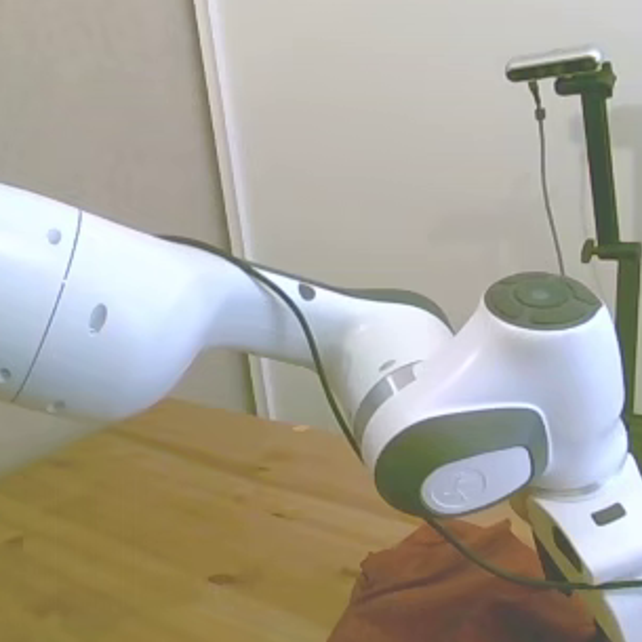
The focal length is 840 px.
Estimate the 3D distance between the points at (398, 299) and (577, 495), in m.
0.178
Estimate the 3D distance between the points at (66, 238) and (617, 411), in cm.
35.0
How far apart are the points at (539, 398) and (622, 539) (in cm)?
11.3
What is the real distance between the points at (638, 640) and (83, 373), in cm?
39.9
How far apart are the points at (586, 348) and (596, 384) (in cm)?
2.7
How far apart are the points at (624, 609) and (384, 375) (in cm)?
21.2
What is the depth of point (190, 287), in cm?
44.1
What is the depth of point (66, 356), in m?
0.402
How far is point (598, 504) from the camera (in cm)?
54.7
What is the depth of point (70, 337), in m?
0.399
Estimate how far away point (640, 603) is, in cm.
53.4
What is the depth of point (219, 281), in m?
0.498
